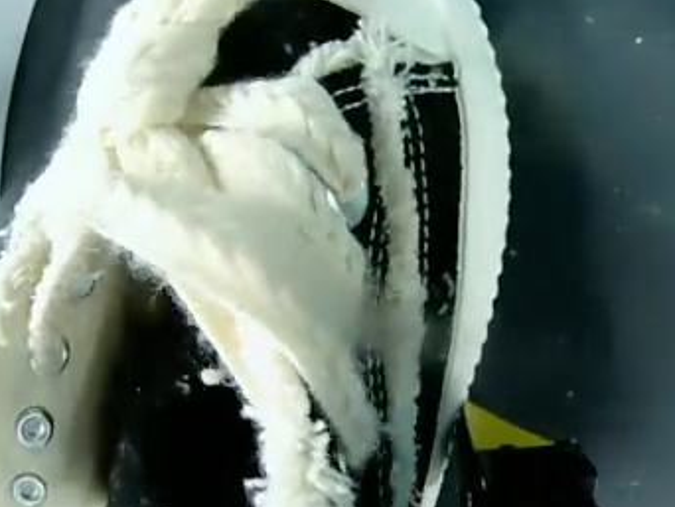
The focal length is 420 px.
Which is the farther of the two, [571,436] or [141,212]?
[571,436]

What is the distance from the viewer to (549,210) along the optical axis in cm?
10.3

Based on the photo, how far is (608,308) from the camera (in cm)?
9.9

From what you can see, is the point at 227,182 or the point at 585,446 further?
the point at 585,446

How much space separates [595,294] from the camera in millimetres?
100

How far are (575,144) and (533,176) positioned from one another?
0.015 m

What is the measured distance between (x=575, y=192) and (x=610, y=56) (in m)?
0.044

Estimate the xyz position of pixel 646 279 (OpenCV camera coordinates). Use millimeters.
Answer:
(86, 7, 94)

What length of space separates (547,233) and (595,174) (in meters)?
0.022

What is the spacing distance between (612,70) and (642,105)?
0.014 metres

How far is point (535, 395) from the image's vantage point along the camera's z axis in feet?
0.356

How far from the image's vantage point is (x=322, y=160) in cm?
6.2

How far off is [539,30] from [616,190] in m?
0.052

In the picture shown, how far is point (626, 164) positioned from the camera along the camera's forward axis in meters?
0.094

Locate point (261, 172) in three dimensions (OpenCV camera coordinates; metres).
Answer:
(-0.011, -0.011, 0.057)

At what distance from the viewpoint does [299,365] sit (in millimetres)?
55

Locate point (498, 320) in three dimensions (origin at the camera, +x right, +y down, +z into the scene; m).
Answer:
(0.045, 0.019, 0.111)

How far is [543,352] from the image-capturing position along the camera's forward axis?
0.107m

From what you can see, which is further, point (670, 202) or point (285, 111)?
point (670, 202)

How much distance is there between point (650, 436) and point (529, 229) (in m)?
0.080

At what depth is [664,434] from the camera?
93 millimetres
